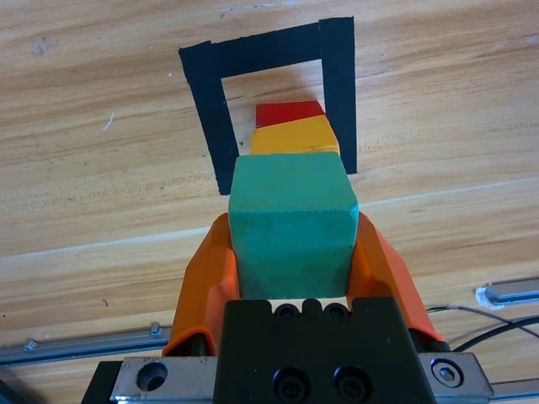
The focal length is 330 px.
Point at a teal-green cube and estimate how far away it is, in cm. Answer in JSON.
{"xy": [295, 209], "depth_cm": 10.4}
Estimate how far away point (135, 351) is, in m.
0.333
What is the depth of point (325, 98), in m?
0.212
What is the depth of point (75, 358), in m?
0.337
